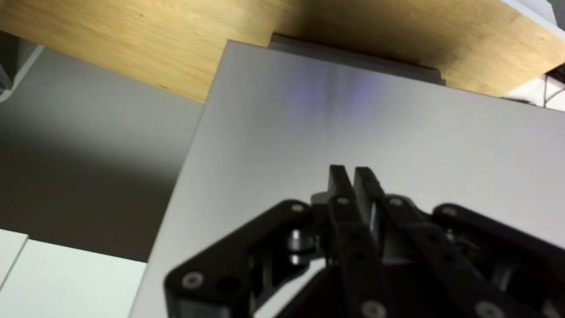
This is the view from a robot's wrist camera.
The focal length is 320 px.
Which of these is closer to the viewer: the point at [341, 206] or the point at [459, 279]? point at [459, 279]
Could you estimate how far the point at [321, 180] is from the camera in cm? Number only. 49.4
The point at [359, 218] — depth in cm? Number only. 11.6
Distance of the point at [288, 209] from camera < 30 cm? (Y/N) Y
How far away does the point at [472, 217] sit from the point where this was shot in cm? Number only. 11.7
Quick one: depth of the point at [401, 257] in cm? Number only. 10.6
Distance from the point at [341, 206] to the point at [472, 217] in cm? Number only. 4.7
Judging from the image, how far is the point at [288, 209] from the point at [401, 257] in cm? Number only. 4.1
